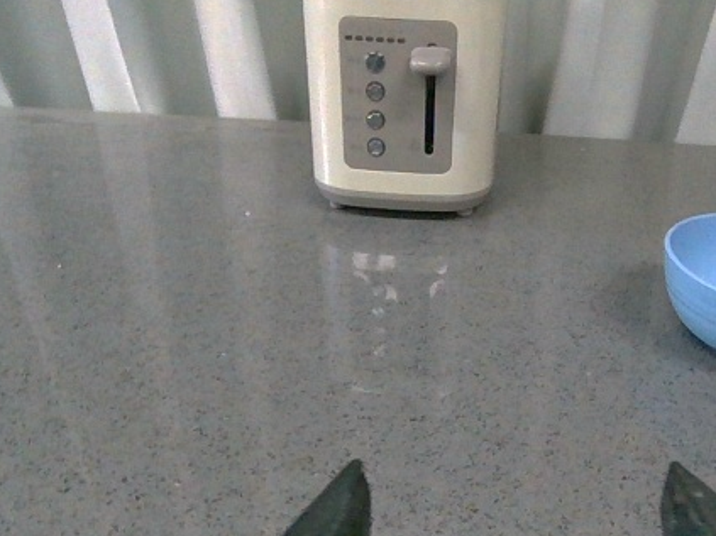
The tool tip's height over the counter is 14.8 centimeters.
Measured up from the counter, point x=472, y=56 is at 13.3 centimeters.
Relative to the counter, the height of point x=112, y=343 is 0.0 centimeters.
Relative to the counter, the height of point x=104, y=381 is 0.0 centimeters.
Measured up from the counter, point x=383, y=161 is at 5.2 centimeters.
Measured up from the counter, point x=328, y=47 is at 13.4 centimeters.
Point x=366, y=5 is 16.3 centimeters above the counter.
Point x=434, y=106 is 9.7 centimeters above the counter.
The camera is 22.1 centimeters above the counter.
